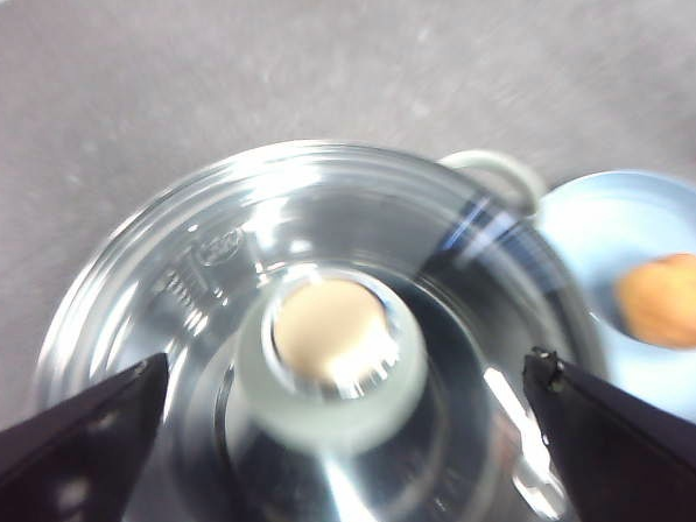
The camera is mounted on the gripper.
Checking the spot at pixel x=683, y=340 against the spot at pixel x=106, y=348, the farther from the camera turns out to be the spot at pixel x=683, y=340.
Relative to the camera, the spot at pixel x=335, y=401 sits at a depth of 19cm.
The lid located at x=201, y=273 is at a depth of 28cm.
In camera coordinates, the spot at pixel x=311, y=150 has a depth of 28cm.
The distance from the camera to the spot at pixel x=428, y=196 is 28cm.
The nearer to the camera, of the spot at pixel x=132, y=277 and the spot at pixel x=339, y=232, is the spot at pixel x=132, y=277.
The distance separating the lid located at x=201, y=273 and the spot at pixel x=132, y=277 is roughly 4cm.
